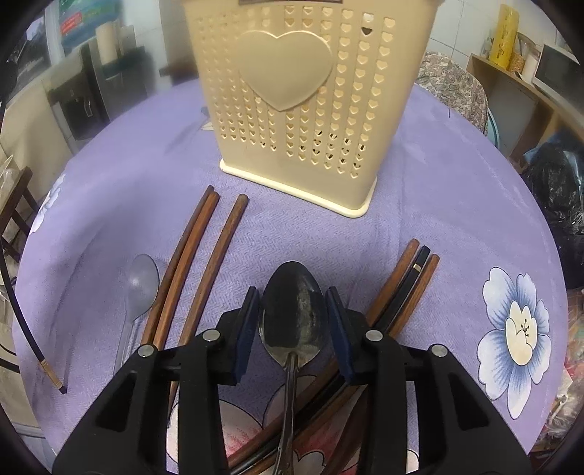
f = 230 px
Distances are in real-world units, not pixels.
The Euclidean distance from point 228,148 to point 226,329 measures 137 millimetres.
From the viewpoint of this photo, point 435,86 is 439 millimetres away.
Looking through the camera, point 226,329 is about 85 millimetres away.
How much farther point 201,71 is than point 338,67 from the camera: 28 millimetres.
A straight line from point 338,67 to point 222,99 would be 81 millimetres long.
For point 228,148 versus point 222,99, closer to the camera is point 222,99.
